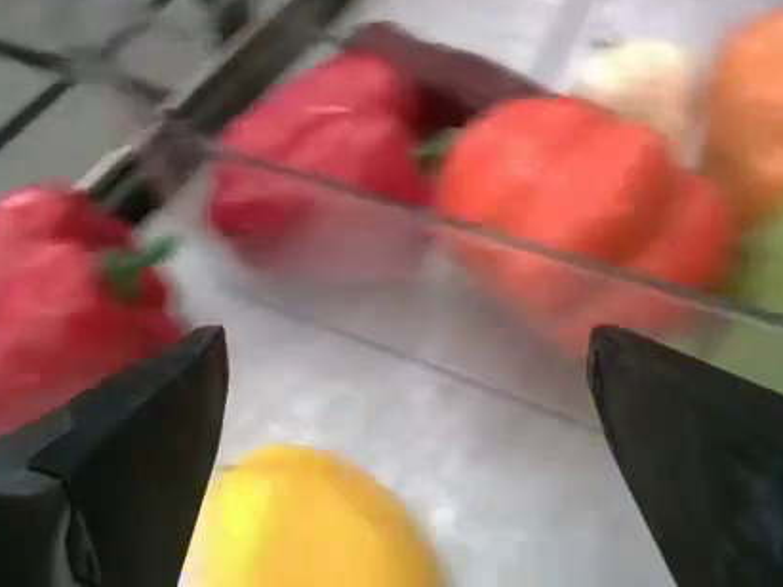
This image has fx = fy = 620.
**Question:** Turn this photo upside down. Is the gripper then to the right or left of the red pepper at [31, 305]?
(a) right (b) left
**Answer:** b

**Question:** Which way in the image would the red pepper at [31, 305] need to slide to cover the yellow lemon at [303, 515], right or left?
(a) left (b) right
**Answer:** b

